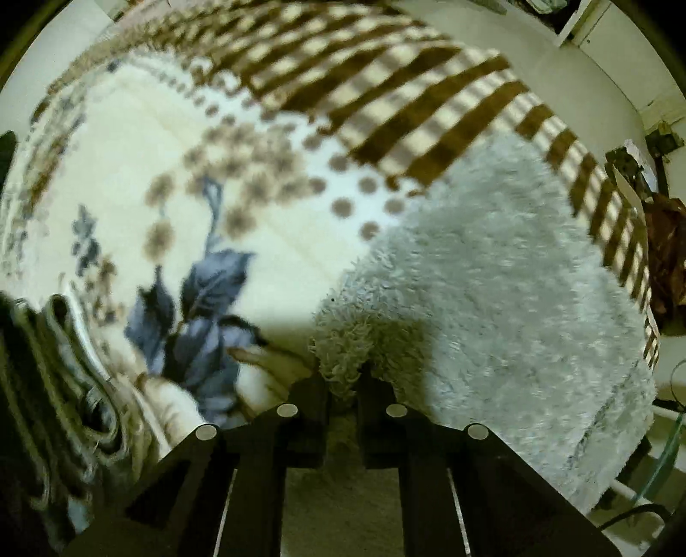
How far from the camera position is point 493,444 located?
5.8cm

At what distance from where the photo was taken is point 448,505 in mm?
40

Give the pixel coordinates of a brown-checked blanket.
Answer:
(386, 85)

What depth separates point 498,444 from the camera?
0.190 ft

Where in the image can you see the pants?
[492,278]

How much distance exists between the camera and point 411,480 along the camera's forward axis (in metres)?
0.049
